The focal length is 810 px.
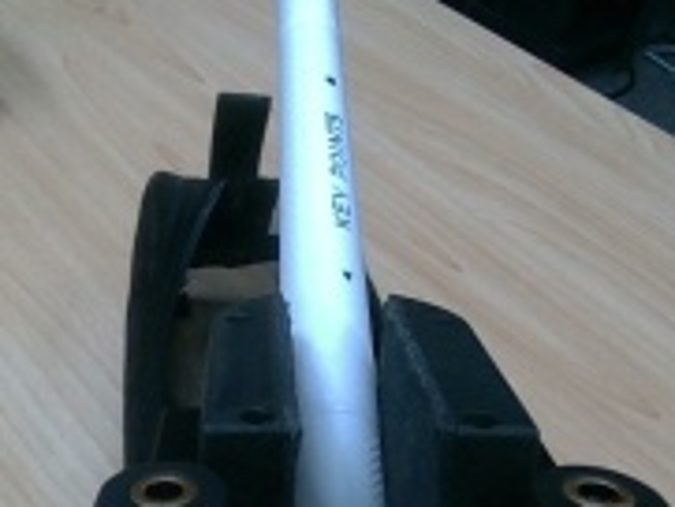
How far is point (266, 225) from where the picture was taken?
0.979 ft

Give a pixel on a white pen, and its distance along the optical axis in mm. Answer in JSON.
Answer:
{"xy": [330, 277], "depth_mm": 133}

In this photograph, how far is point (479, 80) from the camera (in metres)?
0.49

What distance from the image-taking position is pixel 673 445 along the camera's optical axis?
307 mm

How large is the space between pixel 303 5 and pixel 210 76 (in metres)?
0.25

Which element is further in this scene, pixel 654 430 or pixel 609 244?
pixel 609 244

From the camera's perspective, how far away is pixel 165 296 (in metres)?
0.21

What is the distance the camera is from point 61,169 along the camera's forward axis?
0.36m

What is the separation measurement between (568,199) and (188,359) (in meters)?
0.22

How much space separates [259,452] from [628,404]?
27.3 cm

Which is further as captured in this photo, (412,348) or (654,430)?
(654,430)

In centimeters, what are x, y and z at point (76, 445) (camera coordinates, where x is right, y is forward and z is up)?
(-8.7, 25.8, -6.4)

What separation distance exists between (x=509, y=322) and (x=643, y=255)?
9.0cm

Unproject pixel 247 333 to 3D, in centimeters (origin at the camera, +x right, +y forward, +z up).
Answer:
(-1.1, 9.5, -1.0)

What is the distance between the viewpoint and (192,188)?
10.55 inches

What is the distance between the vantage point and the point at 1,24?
45.2 cm

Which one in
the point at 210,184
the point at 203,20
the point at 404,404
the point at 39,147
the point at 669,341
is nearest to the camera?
the point at 404,404

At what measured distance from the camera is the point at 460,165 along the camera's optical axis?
421 mm
